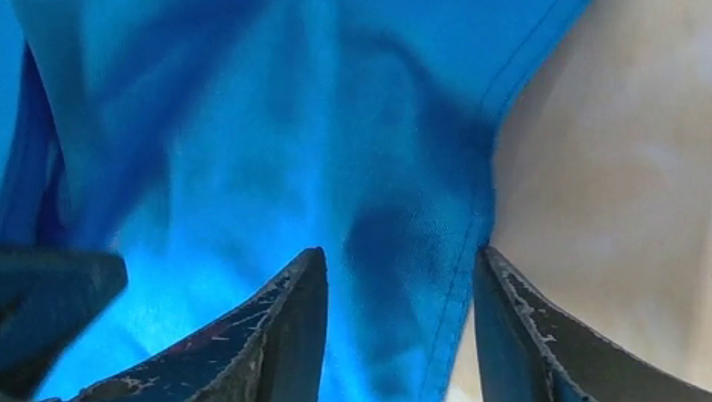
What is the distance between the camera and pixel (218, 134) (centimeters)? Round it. 19 cm
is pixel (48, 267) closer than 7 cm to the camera No
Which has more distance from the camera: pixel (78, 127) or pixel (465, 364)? Pixel (78, 127)
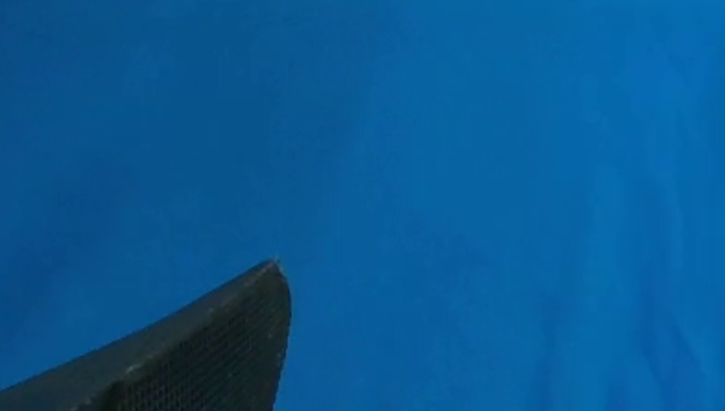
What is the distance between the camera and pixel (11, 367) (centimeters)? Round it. 24 cm
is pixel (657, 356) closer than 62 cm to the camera Yes
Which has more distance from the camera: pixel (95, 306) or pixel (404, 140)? Pixel (404, 140)
